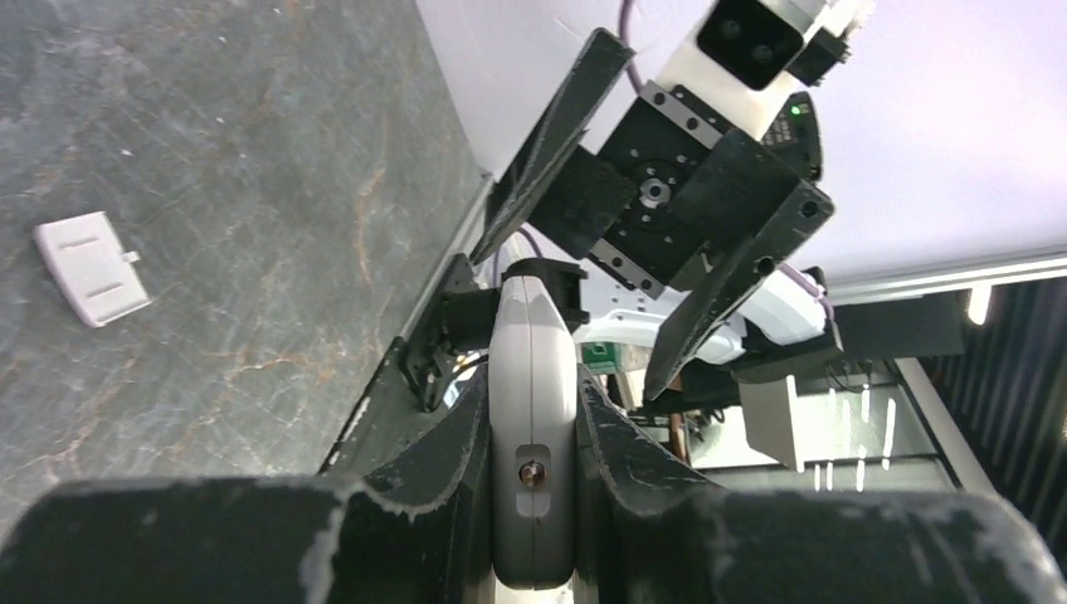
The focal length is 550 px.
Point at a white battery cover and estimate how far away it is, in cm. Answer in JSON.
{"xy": [91, 267], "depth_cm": 25.0}
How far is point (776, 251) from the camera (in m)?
0.247
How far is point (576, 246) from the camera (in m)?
0.292
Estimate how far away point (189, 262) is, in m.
0.302
